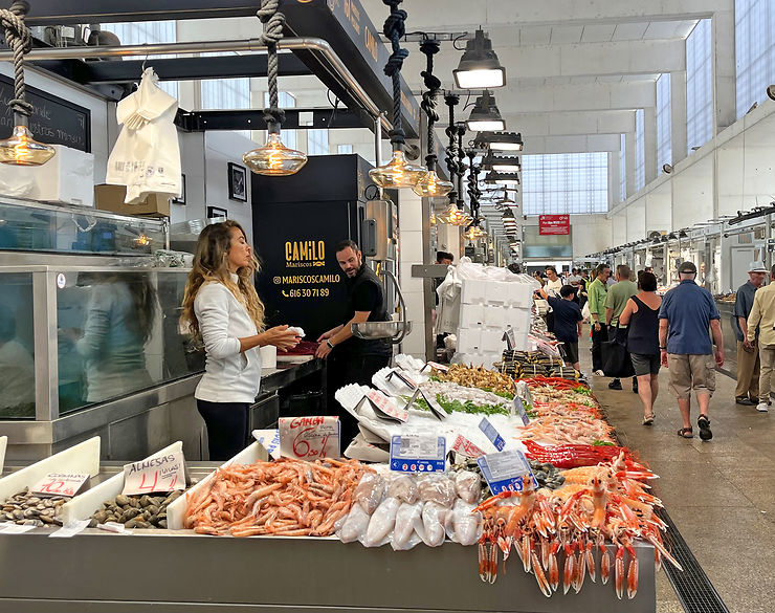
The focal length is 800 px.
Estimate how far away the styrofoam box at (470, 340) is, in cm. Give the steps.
Edges: (469, 328), (469, 352)
True size ≈ 24.8 cm
Size in the image = 352 − 328 = 24 px
Distance = focal length × true size / size in the image = 800 × 24.8 / 24 = 826.7 cm
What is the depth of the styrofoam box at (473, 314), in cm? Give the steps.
Edges: (460, 316), (484, 316)
True size ≈ 24.4 cm
Size in the image = 484 − 460 = 24 px
Distance = focal length × true size / size in the image = 800 × 24.4 / 24 = 813.3 cm
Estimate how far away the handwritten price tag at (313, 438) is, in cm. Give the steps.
Edges: (279, 438), (340, 438)
True size ≈ 23.4 cm
Size in the image = 340 − 279 = 61 px
Distance = focal length × true size / size in the image = 800 × 23.4 / 61 = 306.9 cm
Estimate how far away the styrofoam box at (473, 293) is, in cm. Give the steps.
Edges: (461, 290), (485, 290)
True size ≈ 25.1 cm
Size in the image = 485 − 461 = 24 px
Distance = focal length × true size / size in the image = 800 × 25.1 / 24 = 836.7 cm
